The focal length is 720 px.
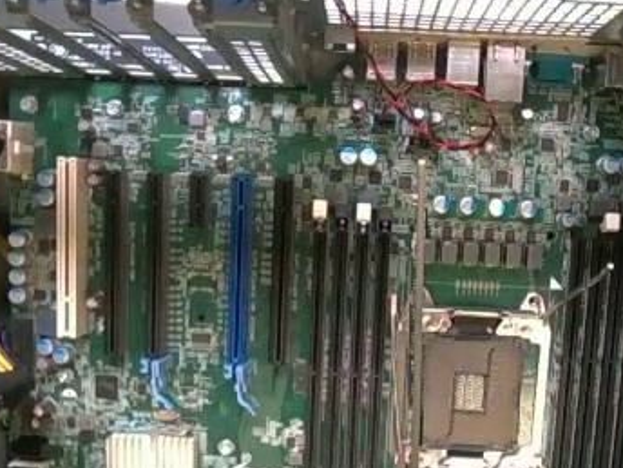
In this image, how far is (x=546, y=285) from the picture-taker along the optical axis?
34.3 centimetres

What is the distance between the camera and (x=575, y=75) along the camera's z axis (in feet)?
1.109

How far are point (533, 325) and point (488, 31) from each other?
139 mm

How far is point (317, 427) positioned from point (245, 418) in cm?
3.7

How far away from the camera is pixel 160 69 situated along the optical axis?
0.329 metres

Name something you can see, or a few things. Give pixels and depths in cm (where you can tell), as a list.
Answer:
- ram (415, 307)
- square processor socket (473, 387): 34.5 cm
- green motherboard (198, 321): 35.6 cm

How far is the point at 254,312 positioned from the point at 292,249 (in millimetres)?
37

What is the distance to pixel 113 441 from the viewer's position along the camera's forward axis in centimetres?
35.2

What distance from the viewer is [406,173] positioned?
348mm

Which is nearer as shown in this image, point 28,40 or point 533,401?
point 28,40

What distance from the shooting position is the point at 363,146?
0.349 meters

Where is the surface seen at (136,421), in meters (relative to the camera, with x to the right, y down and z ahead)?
(-0.089, 0.095, 0.360)

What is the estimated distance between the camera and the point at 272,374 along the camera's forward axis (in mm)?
354

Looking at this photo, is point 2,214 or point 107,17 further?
point 2,214

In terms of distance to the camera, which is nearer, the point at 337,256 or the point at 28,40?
the point at 28,40

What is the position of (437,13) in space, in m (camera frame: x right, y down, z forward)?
(0.048, -0.083, 0.280)

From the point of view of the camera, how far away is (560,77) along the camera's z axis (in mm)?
337
